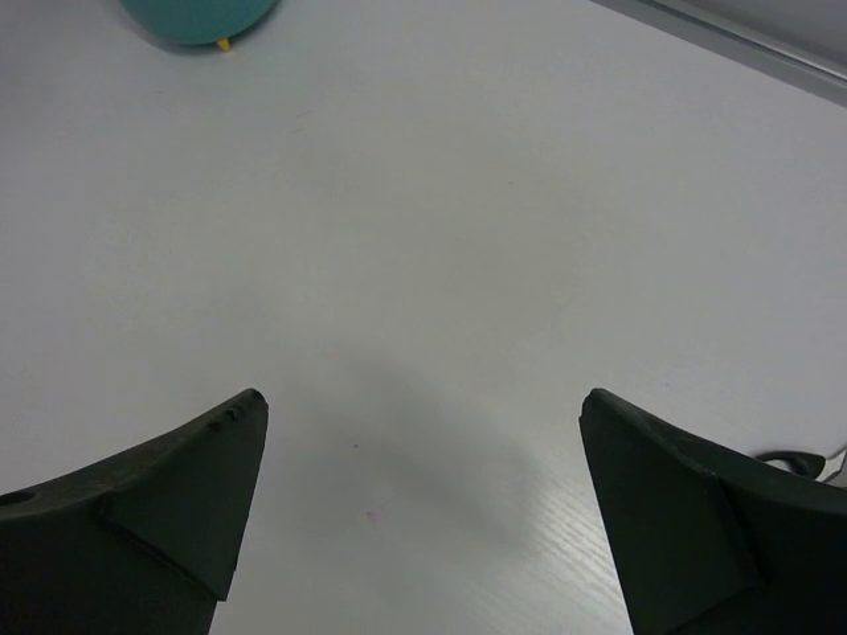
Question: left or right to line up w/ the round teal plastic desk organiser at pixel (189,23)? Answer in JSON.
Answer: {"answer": "left"}

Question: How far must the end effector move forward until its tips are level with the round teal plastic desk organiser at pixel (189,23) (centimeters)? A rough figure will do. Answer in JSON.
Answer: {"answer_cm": 37}

